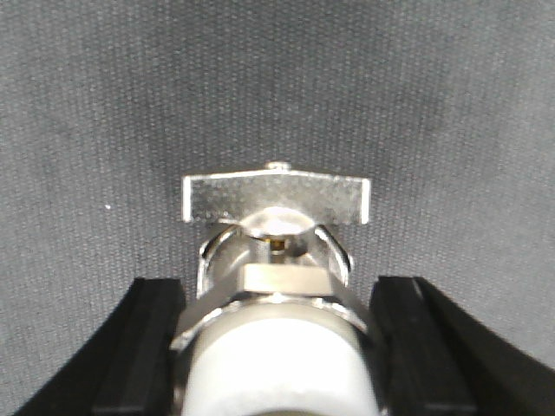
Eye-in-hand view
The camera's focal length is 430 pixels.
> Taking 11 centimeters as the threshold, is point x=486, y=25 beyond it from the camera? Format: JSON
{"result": true}
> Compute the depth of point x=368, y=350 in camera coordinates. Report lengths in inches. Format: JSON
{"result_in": 3.7}
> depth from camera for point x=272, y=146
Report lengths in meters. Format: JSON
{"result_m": 0.164}
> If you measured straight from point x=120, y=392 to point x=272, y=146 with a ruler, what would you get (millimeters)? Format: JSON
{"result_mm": 108}
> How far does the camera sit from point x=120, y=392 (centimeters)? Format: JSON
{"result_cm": 7.3}
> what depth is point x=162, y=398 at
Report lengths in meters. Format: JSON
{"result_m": 0.082}
